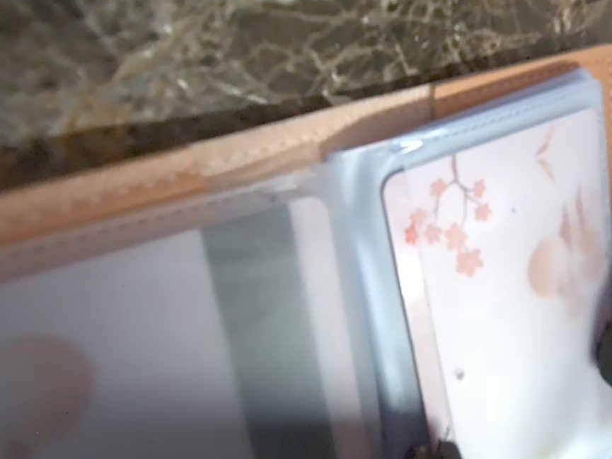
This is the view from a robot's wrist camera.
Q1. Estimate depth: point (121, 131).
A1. Roughly 0.074 m

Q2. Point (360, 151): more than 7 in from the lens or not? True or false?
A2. False

